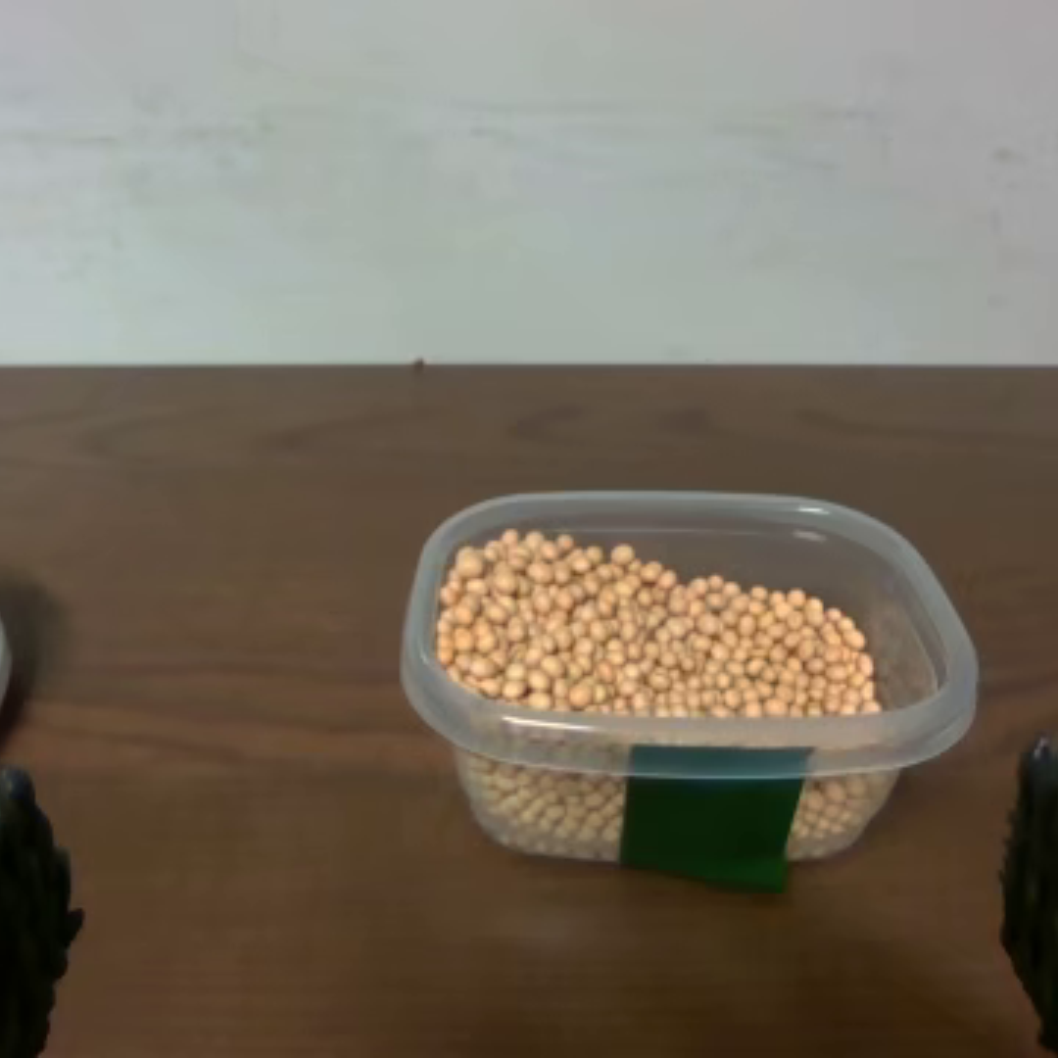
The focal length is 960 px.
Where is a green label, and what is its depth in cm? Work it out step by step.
Position in the image: (703, 824)
Opposite edges: (624, 805), (791, 821)
Size in pixels = √((791 − 624)² + (821 − 805)²) = 168 px
Actual size ≈ 4.6 cm
Distance from the camera = focal length × actual size / size in pixels = 960 × 4.6 / 168 = 26.3 cm
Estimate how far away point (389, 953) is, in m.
0.266
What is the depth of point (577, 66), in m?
0.528
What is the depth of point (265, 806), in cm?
31.0
